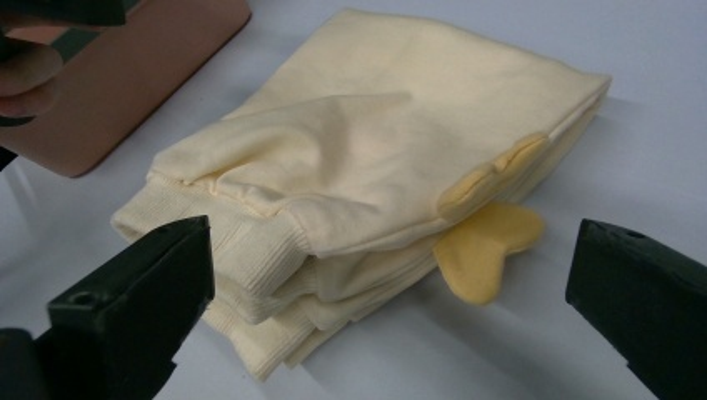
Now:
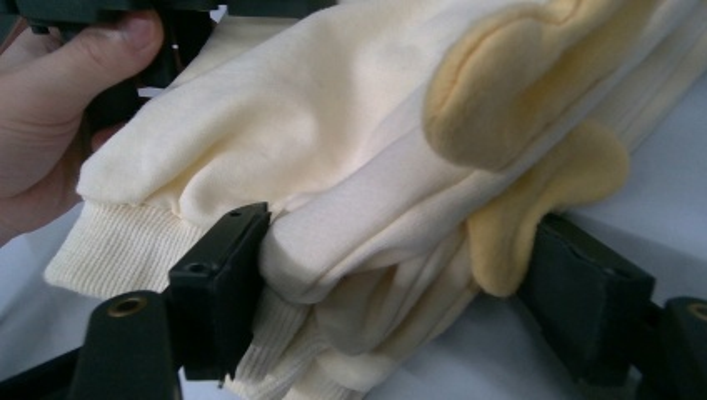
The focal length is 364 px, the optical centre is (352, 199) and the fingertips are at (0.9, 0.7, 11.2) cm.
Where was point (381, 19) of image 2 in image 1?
[373, 107]
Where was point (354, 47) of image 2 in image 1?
[353, 119]
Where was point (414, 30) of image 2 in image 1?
[394, 119]
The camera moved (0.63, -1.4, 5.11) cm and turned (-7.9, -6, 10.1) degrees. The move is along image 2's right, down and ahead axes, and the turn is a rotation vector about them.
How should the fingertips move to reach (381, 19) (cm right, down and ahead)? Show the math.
Same point in image 1: (373, 107)
Lens distortion: small
Corrected for the turn = (373, 107) rotated by (7.9, 6, -10.1) degrees = (391, 44)
Shift in y = 44 − 19 = 25 px
Pixels from centre = 44 − 199 = -155 px
Depth = (focal length × move down − pixels from centre × move ahead) / shift = (364 × (-1.4) − (-155) × 5.11) / 25 = (-509.6 − (-792.05)) / 25 = 282.45 / 25 = 11.3 cm
Right of the camera = (x − centre x) × depth / focal length = (381 − 352) × 11.3 / 364 = 0.9 cm
Down from the camera = (y − centre y) × depth / focal length = (19 − 199) × 11.3 / 364 = -5.6 cm
From the fingertips = (right, down, depth) − fingertips = (0.9, -5.6, 11.3) − (0.9, 0.7, 11.2) = (0.0, -6.3, 0.1) cm
Between the fingers? no
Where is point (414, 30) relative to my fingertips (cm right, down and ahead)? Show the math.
Same point in image 1: (394, 119)
Lens distortion: small
Corrected for the turn = (394, 119) rotated by (7.9, 6, -10.1) degrees = (415, 53)
Shift in y = 53 − 30 = 23 px
Pixels from centre = 53 − 199 = -146 px
Depth = (focal length × move down − pixels from centre × move ahead) / shift = (364 × (-1.4) − (-146) × 5.11) / 23 = (-509.6 − (-746.06)) / 23 = 236.46 / 23 = 10.3 cm
Right of the camera = (x − centre x) × depth / focal length = (414 − 352) × 10.3 / 364 = 1.8 cm
Down from the camera = (y − centre y) × depth / focal length = (30 − 199) × 10.3 / 364 = -4.8 cm
From the fingertips = (right, down, depth) − fingertips = (1.8, -4.8, 10.3) − (0.9, 0.7, 11.2) = (0.9, -5.5, -0.9) cm
Between the fingers? no
